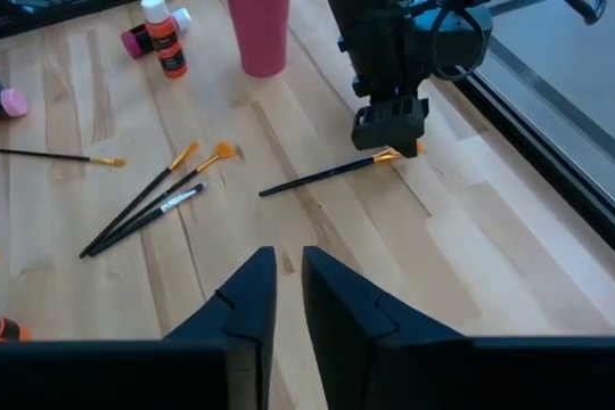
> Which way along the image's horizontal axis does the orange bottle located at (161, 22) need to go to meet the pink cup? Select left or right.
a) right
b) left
a
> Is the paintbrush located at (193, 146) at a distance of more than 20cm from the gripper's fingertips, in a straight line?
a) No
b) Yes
b
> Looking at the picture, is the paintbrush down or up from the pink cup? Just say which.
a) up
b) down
b
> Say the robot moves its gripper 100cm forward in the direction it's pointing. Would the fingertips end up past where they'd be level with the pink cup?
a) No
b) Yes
b
